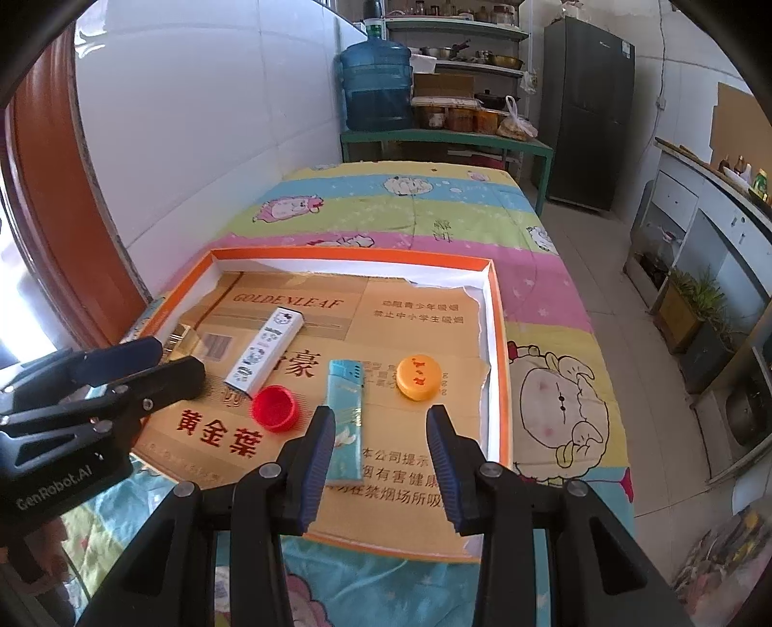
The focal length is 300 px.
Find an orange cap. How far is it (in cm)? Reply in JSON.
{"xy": [419, 377], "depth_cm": 18.6}
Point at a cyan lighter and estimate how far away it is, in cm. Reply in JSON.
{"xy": [344, 424], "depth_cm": 16.8}
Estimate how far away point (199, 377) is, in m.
0.123
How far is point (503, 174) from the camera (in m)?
0.544
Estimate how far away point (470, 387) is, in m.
0.192
